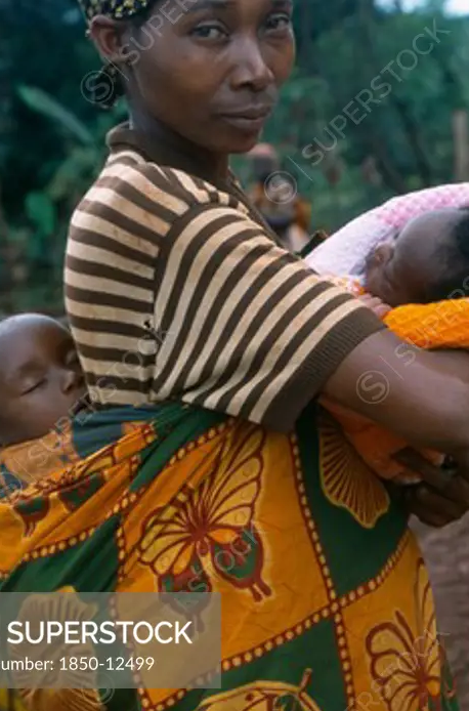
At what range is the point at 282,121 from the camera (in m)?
12.9

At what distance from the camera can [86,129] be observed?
13163mm

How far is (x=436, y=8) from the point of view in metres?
14.7

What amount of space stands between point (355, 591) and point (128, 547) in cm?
32

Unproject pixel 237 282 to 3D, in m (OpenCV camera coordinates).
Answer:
(0.00, -0.09, 1.40)

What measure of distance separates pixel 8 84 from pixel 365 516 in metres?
13.1

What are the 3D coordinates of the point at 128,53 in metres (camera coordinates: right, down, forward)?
(-0.15, -0.42, 1.57)

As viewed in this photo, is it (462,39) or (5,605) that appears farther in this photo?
(462,39)

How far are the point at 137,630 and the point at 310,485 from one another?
0.98 ft

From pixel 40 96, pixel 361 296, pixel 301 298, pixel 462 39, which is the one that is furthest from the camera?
pixel 462 39

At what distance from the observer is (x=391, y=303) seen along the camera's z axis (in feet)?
5.38

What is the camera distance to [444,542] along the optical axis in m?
5.40

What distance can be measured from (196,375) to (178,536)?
0.22 meters

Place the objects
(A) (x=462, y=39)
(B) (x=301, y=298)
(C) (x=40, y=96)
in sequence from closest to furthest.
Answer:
(B) (x=301, y=298) < (C) (x=40, y=96) < (A) (x=462, y=39)

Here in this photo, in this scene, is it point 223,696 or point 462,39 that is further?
point 462,39

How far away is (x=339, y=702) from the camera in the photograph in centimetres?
153

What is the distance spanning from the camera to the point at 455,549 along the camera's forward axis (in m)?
5.30

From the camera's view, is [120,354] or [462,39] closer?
[120,354]

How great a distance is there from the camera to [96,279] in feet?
4.89

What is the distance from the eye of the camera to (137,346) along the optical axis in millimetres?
1503

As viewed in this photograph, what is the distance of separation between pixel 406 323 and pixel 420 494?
33 centimetres

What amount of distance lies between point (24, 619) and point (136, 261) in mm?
541

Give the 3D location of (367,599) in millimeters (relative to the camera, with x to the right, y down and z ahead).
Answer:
(183, 336, 1565)
